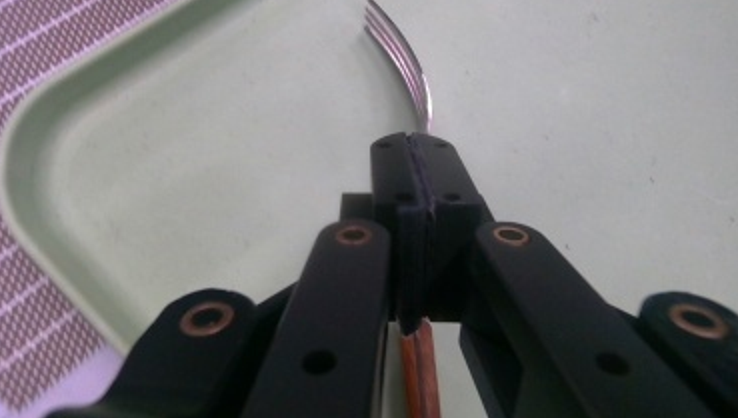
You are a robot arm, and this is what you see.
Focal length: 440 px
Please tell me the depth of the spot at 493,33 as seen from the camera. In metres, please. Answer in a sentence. The spot at 493,33 sits 0.169 metres from the camera.
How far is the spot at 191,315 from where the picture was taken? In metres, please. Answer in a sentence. The z-distance from the camera to the spot at 191,315 is 0.064 metres.
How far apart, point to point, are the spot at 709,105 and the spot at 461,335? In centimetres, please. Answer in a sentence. The straight-line distance between the spot at 709,105 and the spot at 461,335 is 17.8 centimetres.
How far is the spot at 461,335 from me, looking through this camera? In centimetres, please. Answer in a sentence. The z-distance from the camera to the spot at 461,335 is 9.2 centimetres.
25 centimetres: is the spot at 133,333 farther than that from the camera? nope
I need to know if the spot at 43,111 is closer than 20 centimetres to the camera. yep
